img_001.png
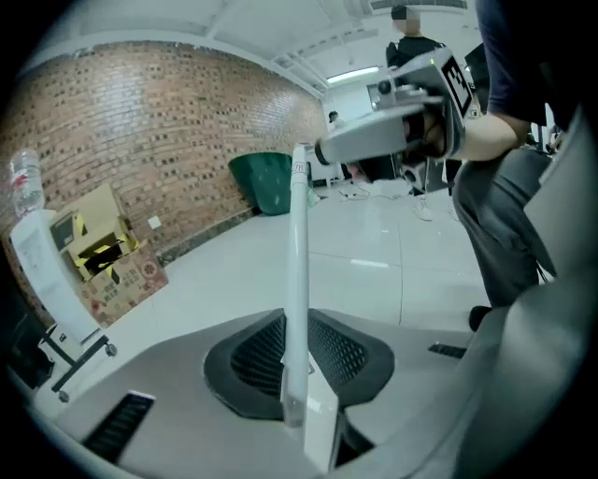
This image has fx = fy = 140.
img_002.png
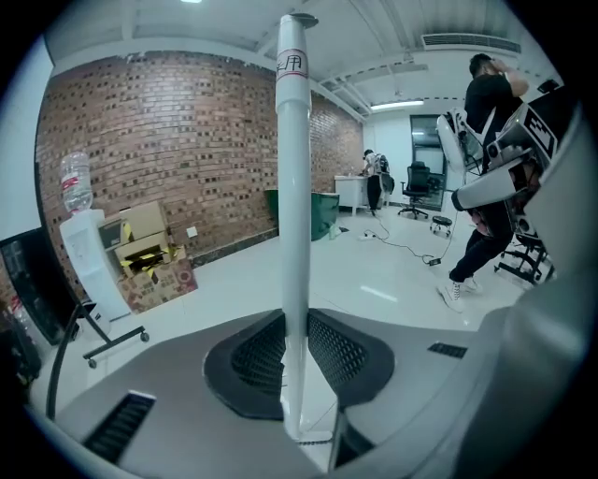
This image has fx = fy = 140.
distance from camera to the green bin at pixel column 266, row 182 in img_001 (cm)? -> 128.3 cm
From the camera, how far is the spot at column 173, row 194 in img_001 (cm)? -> 100.1 cm
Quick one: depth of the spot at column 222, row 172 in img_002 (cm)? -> 131.2 cm
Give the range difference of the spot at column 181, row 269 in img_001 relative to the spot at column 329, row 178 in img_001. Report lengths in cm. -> -176.6 cm
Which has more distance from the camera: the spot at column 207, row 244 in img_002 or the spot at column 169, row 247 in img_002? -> the spot at column 207, row 244 in img_002
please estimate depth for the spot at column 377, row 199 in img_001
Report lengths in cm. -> 143.7 cm
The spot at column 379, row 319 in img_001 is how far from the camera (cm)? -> 36.6 cm
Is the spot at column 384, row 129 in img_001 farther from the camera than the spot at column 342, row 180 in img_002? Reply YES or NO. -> NO
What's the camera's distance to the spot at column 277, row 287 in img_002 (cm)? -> 102.1 cm
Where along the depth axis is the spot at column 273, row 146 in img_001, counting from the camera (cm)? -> 194.5 cm
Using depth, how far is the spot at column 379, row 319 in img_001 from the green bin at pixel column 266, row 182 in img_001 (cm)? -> 131.2 cm
